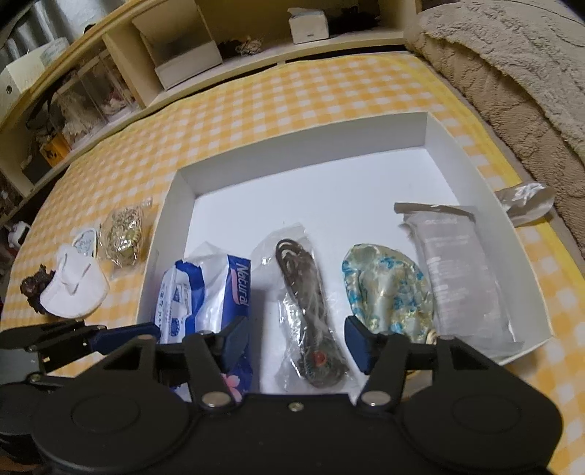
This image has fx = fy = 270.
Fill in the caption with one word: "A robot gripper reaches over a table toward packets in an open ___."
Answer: Box
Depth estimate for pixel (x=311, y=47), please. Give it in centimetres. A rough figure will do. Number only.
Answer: 48
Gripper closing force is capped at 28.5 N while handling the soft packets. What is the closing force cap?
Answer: The closing force is capped at 28.5 N.
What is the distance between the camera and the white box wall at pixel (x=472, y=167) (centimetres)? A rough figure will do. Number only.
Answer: 21
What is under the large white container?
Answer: A checkered tablecloth
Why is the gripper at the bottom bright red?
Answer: The gripper isn't red; it is black.
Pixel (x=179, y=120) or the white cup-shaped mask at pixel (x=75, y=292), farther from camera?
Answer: pixel (x=179, y=120)
